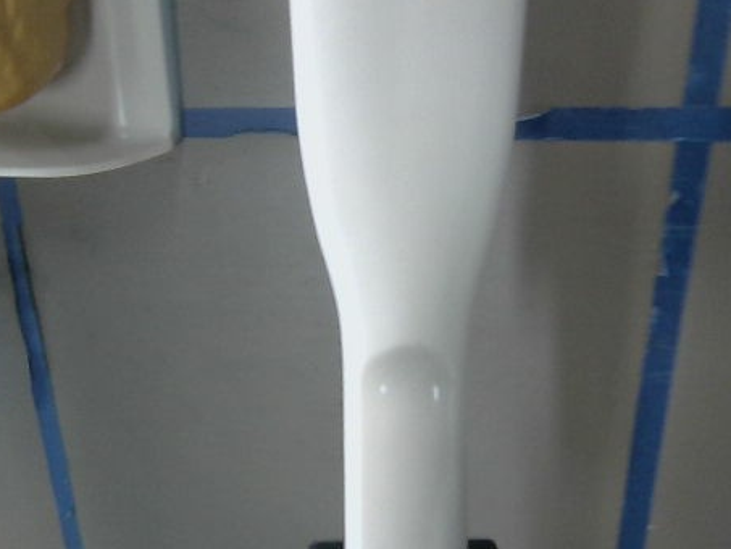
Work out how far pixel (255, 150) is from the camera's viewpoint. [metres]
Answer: 0.253 metres
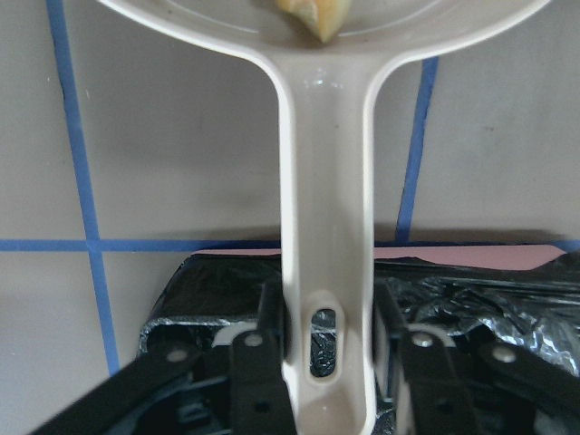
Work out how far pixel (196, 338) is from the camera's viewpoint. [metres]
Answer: 0.236 metres
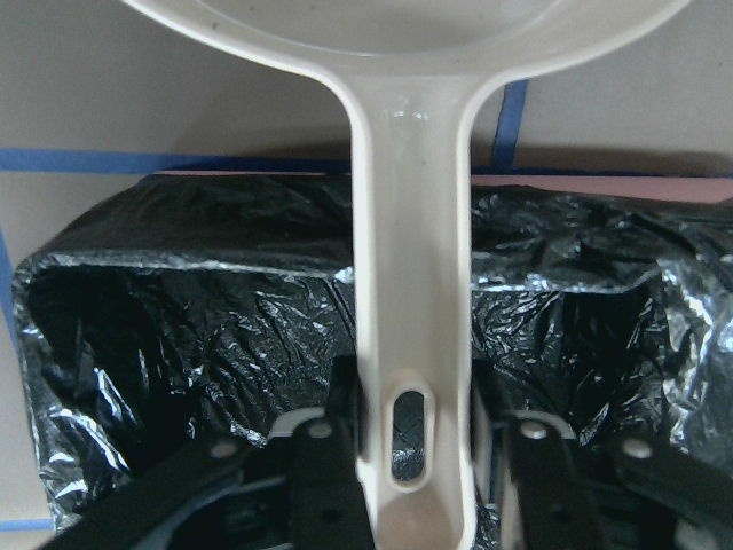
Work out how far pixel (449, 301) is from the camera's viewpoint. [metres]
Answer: 0.142 metres
